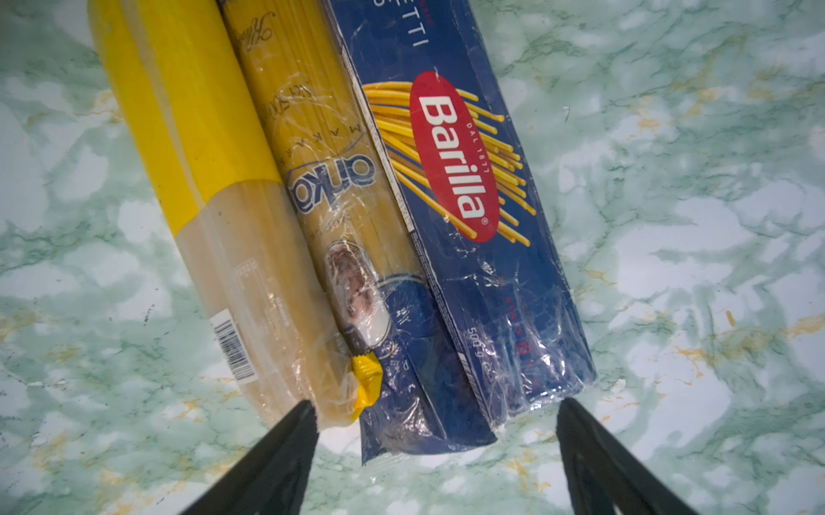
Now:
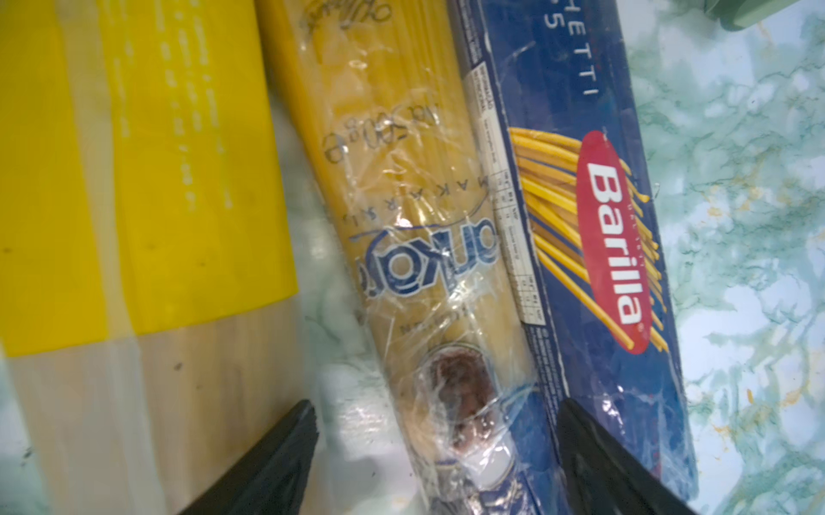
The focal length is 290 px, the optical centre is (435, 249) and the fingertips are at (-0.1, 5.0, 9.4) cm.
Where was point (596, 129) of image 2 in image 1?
[428, 70]
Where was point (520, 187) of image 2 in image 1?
[377, 126]
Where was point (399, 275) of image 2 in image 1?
[302, 199]
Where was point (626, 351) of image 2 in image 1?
[470, 240]
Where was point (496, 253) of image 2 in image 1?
[372, 178]
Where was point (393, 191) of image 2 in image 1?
[289, 143]
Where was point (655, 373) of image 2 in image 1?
[507, 260]
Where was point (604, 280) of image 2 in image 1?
[442, 185]
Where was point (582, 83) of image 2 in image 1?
[412, 38]
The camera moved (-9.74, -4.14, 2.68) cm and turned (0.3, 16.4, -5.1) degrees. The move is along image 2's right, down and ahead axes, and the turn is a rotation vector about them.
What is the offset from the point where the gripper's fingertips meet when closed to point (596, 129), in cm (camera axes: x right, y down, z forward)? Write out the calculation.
Match in image 1: (428, 70)
Lens distortion: small
Without the rotation = (428, 70) rotated by (-0.3, -16.4, 5.1) degrees = (359, 61)
Shift in x = 359 − 596 = -237 px
Pixels from centre = 359 − 435 = -76 px
Depth = (focal length × move right − pixels from centre × move ahead) ÷ shift = (290 × (-9.74) − (-76) × 2.68) ÷ (-237) = (-2824.6 − (-203.68)) ÷ (-237) = -2620.92 ÷ (-237) = 11.1 cm
Right of the camera ≈ 6.1 cm
Down from the camera ≈ -4.3 cm
From the fingertips = (right, down, depth) − fingertips = (6.1, -4.3, 11.1) − (-0.1, 5.0, 9.4) = (6.2, -9.3, 1.7) cm
Is that point where the fingertips would close? no
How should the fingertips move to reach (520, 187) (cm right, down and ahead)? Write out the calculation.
Match in image 1: (377, 126)
Lens distortion: small
Without the rotation = (377, 126) rotated by (-0.3, -16.4, 5.1) degrees = (296, 106)
Shift in x = 296 − 520 = -224 px
Pixels from centre = 296 − 435 = -139 px
Depth = (focal length × move right − pixels from centre × move ahead) ÷ shift = (290 × (-9.74) − (-139) × 2.68) ÷ (-224) = (-2824.6 − (-372.52)) ÷ (-224) = -2452.08 ÷ (-224) = 10.9 cm
Right of the camera = (x − centre x) × depth ÷ focal length = (520 − 435) × 10.9 ÷ 290 = 3.2 cm
Down from the camera = (y − centre y) × depth ÷ focal length = (187 − 249) × 10.9 ÷ 290 = -2.3 cm
From the fingertips = (right, down, depth) − fingertips = (3.2, -2.3, 10.9) − (-0.1, 5.0, 9.4) = (3.3, -7.3, 1.5) cm
Is that point where the fingertips would close? no
